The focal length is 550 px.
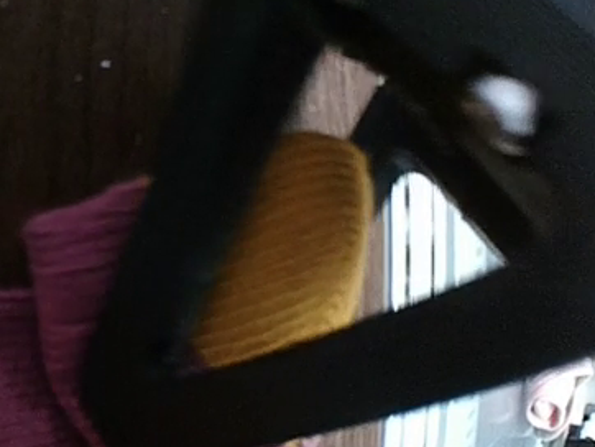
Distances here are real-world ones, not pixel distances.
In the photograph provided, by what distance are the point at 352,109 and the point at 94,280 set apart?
0.379 ft

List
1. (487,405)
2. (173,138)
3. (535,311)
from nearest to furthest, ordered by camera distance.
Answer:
(535,311) < (173,138) < (487,405)

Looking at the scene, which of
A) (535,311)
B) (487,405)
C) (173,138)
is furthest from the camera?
(487,405)

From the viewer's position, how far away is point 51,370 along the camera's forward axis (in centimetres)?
6.8

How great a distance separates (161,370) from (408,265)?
0.497 ft

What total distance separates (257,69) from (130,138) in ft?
0.141

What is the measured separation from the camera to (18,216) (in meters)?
0.073

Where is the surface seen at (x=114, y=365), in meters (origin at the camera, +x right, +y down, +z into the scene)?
(-0.023, 0.018, 0.065)

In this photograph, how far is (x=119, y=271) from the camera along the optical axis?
0.065 metres

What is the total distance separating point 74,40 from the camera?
0.081 meters

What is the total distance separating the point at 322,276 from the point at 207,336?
0.055 feet

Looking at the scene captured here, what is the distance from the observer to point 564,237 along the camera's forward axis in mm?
38

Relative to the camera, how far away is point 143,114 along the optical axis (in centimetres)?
9.5

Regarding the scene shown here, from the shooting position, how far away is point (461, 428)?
26.9cm

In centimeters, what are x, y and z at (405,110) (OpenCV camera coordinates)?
(2.2, -2.3, 11.0)

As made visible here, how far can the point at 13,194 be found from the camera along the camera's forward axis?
0.073 meters

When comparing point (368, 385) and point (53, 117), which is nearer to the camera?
point (368, 385)

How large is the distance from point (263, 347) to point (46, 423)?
33 mm

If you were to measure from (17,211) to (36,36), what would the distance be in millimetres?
28

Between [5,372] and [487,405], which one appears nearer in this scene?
[5,372]

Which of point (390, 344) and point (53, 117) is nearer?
point (390, 344)

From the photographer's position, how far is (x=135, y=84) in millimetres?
93

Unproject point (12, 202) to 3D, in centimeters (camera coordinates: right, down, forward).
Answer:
(-4.1, -0.3, 7.2)
